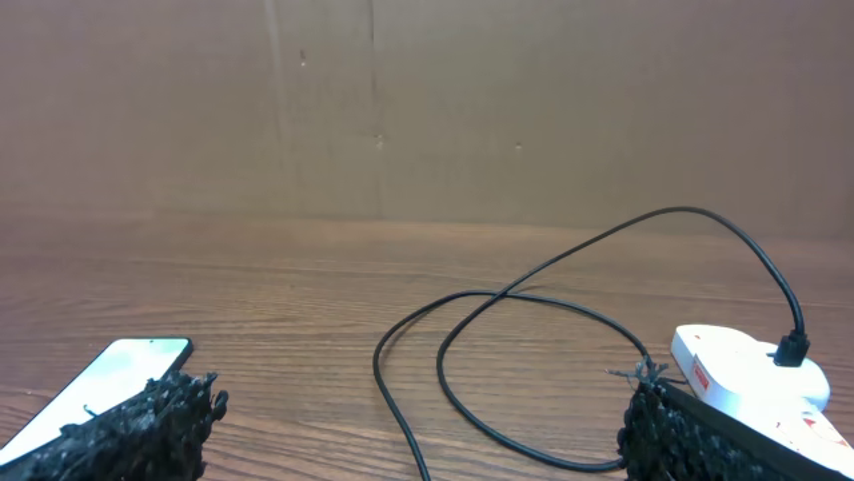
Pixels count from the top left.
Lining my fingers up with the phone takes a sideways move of 24.8 cm to the left.
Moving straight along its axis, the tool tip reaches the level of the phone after 21.7 cm.
